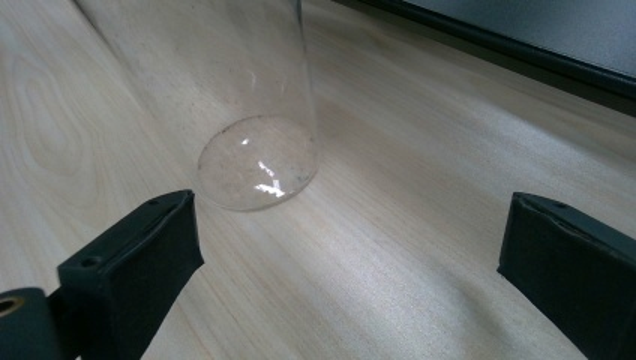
Prompt: Tell me the distance from the viewpoint to point (344, 93). Answer in centimeters.
Response: ~19.3 centimetres

Prompt: Tell me the distance from the viewpoint to point (422, 45). Answer in centimeters.
Response: ~21.3 centimetres

Prompt: Tell me the distance from the viewpoint to point (593, 74). Answer in centimeters.
Response: ~16.6 centimetres

